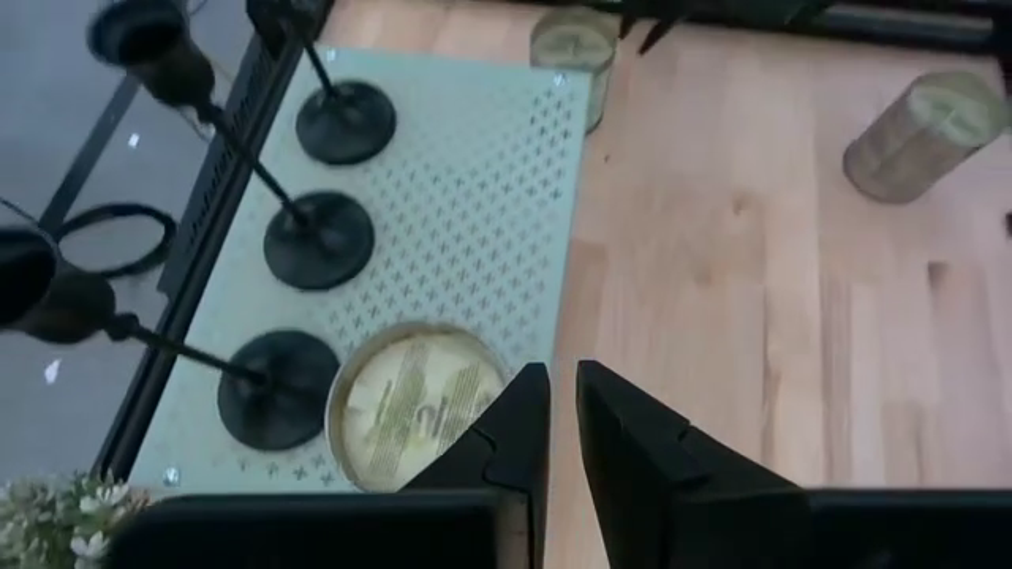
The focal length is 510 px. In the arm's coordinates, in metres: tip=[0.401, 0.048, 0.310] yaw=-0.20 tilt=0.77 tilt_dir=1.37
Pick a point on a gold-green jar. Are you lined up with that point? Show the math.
Gold-green jar: pixel (415, 403)
Going straight down, the gripper lands at: (527, 480)
Offset right in the picture ≈ -0.052 m
Offset up in the picture ≈ 0.018 m
Picture right, in the arm's axes = (cos(yaw), sin(yaw)) = (cos(-0.20), sin(-0.20)) = (0.980, -0.199)
Picture up, in the arm's axes = (-sin(yaw), cos(yaw)) = (0.199, 0.980)
Move = offset right * picture right + offset up * picture up = -0.052 * (0.980, -0.199) + 0.018 * (0.199, 0.980) = (-0.047, 0.028) m
New position = tip + move = (0.401, 0.048) + (-0.047, 0.028) = (0.354, 0.076) m
Distance to move = sqrt((-0.047)^2 + 0.028^2) = 0.055 m
Lined up (within 0.02 m)? 0.055 >= 0.02, so no
